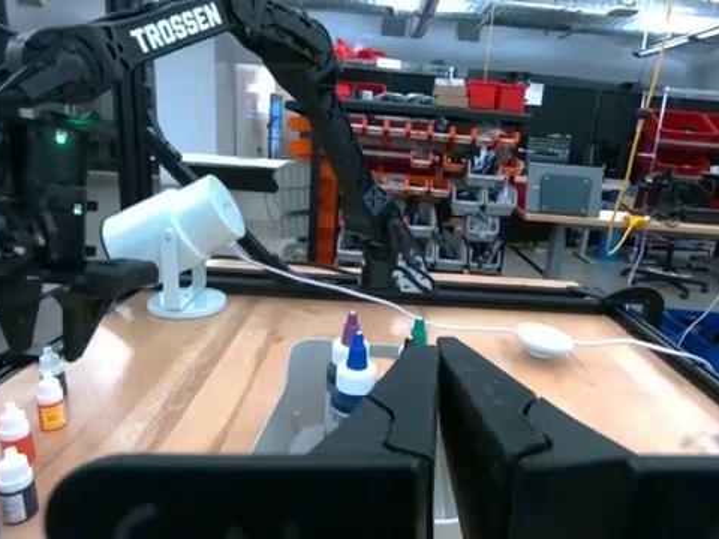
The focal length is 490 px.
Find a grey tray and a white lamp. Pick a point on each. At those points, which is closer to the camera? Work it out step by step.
Grey tray: at (291, 433), depth ~ 38.6 cm
White lamp: at (168, 231), depth ~ 60.0 cm
Depths: 38.6 < 60.0
Closer to the camera: grey tray
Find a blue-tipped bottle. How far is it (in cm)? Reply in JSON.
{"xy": [358, 369], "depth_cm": 32.3}
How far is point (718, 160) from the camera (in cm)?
361.1
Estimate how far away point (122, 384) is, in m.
0.474
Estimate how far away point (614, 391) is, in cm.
52.2
